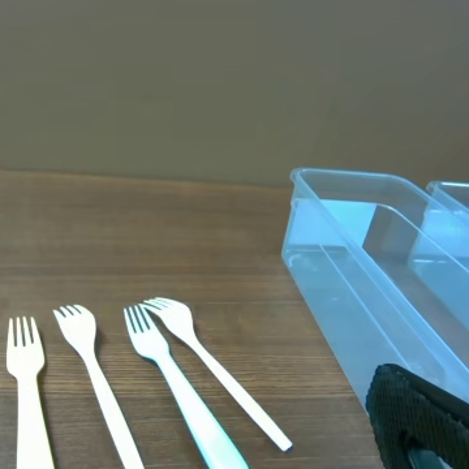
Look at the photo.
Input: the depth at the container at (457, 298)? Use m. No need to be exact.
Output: 0.41 meters
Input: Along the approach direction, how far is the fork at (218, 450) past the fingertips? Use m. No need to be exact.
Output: 0.10 meters
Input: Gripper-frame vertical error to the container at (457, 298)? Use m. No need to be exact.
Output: Down: 0.17 meters
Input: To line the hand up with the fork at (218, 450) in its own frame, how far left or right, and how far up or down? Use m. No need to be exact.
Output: Right: 0.03 meters and down: 0.16 meters
